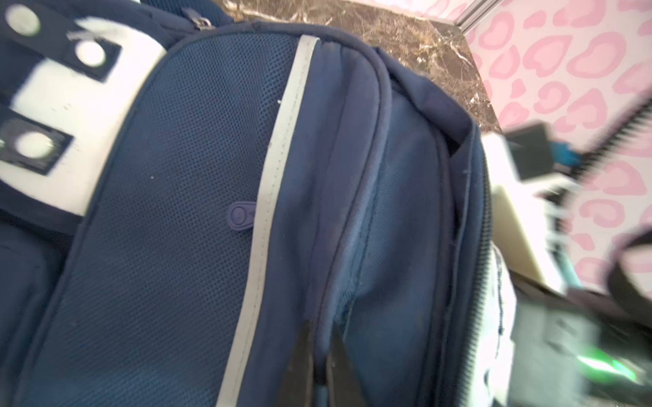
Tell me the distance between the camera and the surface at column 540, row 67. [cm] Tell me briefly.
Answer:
50.2 centimetres from the camera.
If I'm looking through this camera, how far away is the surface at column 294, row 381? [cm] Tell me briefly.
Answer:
Roughly 6.3 centimetres from the viewpoint.
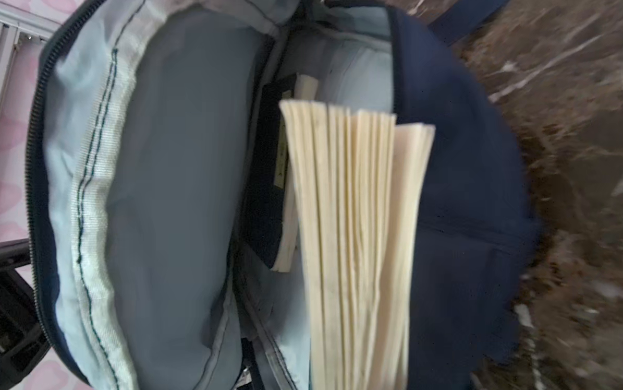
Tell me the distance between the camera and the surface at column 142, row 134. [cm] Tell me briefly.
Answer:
15.1 centimetres from the camera.
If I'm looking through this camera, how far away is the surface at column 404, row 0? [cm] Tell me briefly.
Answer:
Roughly 31.5 centimetres from the viewpoint.
